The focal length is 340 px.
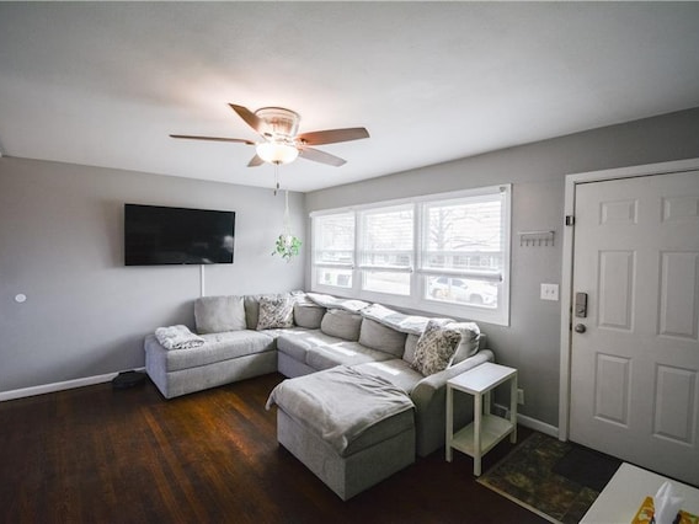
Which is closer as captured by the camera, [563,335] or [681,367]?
[681,367]

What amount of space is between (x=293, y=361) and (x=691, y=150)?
149 inches

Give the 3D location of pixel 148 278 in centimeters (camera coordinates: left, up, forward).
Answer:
(244, -20, 417)

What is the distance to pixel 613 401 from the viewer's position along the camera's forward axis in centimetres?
240

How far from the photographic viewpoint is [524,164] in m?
2.81

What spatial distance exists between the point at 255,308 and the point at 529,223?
3483 mm

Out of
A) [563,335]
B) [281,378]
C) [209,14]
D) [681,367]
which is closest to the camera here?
[209,14]

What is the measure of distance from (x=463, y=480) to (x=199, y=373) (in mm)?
2736

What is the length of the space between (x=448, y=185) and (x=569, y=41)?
196cm

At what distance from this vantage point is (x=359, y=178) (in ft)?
14.2

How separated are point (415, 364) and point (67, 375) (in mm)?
3730

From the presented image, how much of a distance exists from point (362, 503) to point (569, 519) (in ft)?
3.88

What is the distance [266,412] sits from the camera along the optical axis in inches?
125

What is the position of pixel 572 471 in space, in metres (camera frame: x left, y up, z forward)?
(-1.55, -1.45, 2.26)

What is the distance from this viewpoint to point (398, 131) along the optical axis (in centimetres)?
257

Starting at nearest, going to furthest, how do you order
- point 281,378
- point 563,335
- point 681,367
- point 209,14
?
point 209,14
point 681,367
point 563,335
point 281,378

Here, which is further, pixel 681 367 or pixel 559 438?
pixel 559 438

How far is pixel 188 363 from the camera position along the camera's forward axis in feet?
11.6

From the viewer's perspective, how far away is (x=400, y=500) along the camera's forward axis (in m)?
2.06

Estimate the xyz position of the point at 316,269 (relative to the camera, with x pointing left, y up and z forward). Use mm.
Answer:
(506, -125, 5324)

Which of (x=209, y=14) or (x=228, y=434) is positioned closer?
(x=209, y=14)

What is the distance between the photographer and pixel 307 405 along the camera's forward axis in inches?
89.0

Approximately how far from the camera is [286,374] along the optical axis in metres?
4.00
